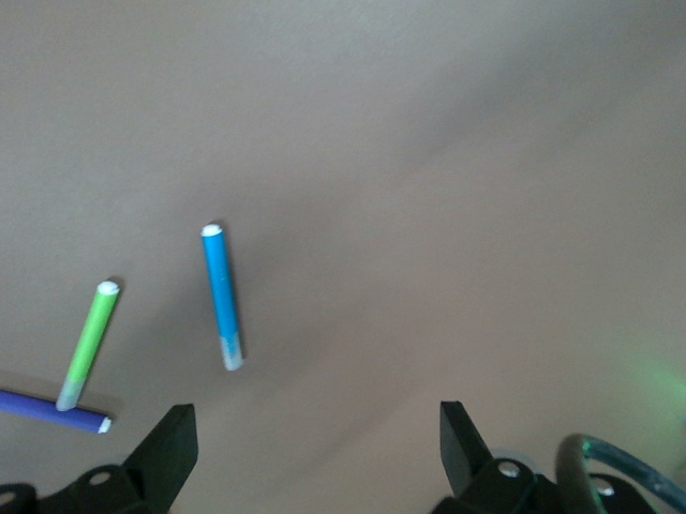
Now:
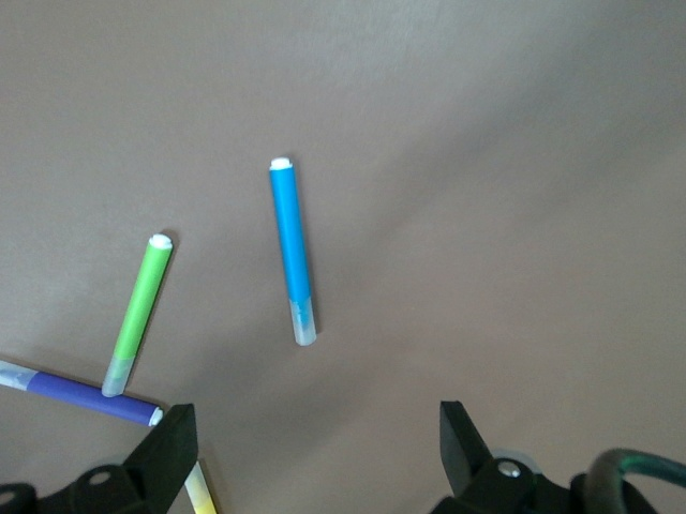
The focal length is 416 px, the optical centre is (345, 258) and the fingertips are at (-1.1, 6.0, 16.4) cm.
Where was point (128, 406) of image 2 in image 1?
[79, 417]
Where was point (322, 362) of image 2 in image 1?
[247, 382]
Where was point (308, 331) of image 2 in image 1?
[235, 360]
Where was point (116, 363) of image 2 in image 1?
[69, 384]
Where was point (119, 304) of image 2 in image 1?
[71, 336]
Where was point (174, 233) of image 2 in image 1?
[120, 280]
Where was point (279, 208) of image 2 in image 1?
[209, 264]
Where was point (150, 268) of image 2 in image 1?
[99, 309]
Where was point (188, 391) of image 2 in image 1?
[133, 403]
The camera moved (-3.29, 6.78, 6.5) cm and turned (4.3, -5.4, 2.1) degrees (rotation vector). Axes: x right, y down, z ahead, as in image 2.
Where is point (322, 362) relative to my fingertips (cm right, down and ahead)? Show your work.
Match in image 1: (247, 382)
Lens distortion: small
With the camera's turn undone = (247, 382) rotated by (-4.3, 5.4, -2.1) degrees = (291, 417)
Disparity in y = 417 - 362 = 55 px
Pixels from centre = 417 - 258 = 159 px
Depth = (focal length * move down - pixels from centre * move ahead) / disparity = (416 * 6.78 - 159 * 6.5) / 55 = (2820.48 - 1033.5) / 55 = 1786.98 / 55 = 32.5 cm
Right of the camera = (x - centre x) * depth / focal length = (322 - 345) * 32.5 / 416 = -1.8 cm
Down from the camera = (y - centre y) * depth / focal length = (362 - 258) * 32.5 / 416 = 8.1 cm
From the fingertips = (right, down, depth) - fingertips = (-1.8, 8.1, 32.5) - (-1.1, 6.0, 16.4) = (-0.7, 2.1, 16.1) cm
Between the fingers? no
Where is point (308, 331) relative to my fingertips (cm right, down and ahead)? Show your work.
Match in image 1: (235, 360)
Lens distortion: small
With the camera's turn undone = (235, 360) rotated by (-4.3, 5.4, -2.1) degrees = (279, 395)
Disparity in y = 395 - 331 = 64 px
Pixels from centre = 395 - 258 = 137 px
Depth = (focal length * move down - pixels from centre * move ahead) / disparity = (416 * 6.78 - 137 * 6.5) / 64 = (2820.48 - 890.5) / 64 = 1929.98 / 64 = 30.2 cm
Right of the camera = (x - centre x) * depth / focal length = (308 - 345) * 30.2 / 416 = -2.7 cm
Down from the camera = (y - centre y) * depth / focal length = (331 - 258) * 30.2 / 416 = 5.3 cm
From the fingertips = (right, down, depth) - fingertips = (-2.7, 5.3, 30.2) - (-1.1, 6.0, 16.4) = (-1.6, -0.7, 13.8) cm
Between the fingers? no
